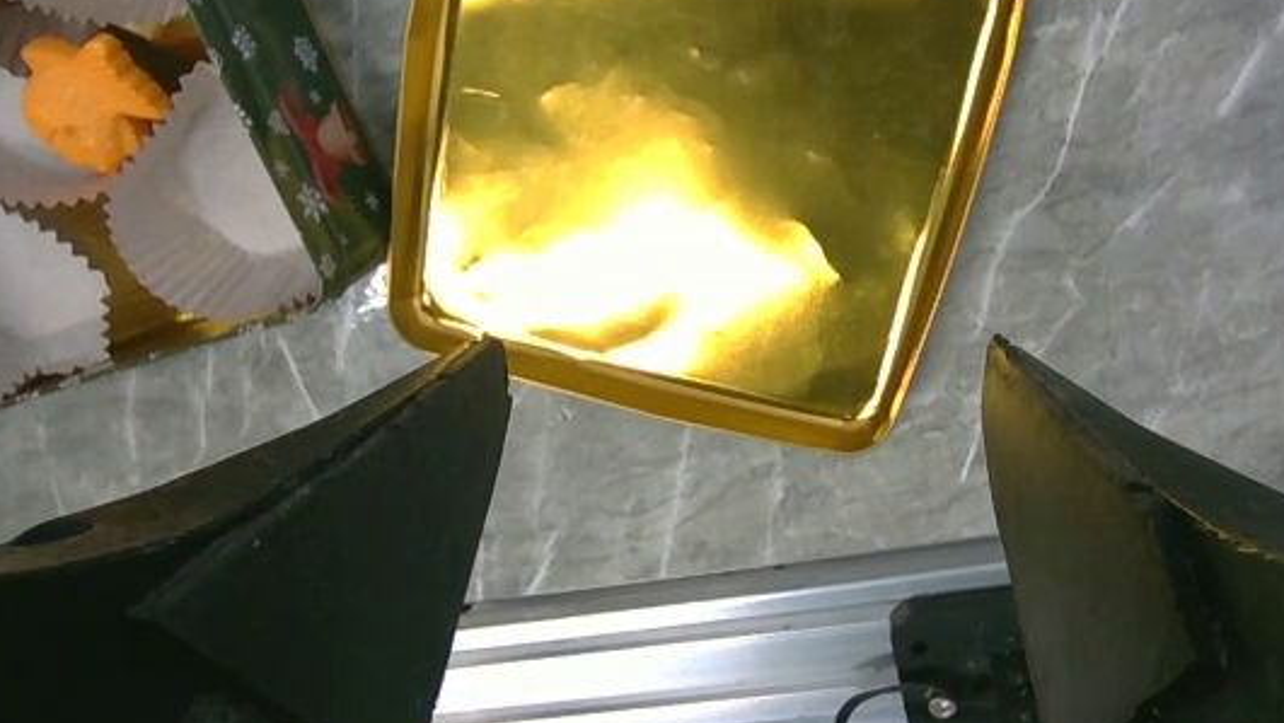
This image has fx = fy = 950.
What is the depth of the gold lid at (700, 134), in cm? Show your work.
True size: about 18.4 cm
Edges: (408, 57), (969, 205)
Size in the image = sqrt((969 - 408)^2 + (205 - 57)^2) = 580 px
Depth = focal length * true size / size in the image = 950 * 18.4 / 580 = 30.1 cm
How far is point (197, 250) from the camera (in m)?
0.31
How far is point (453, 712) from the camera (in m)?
0.39
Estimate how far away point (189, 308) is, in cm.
30.5
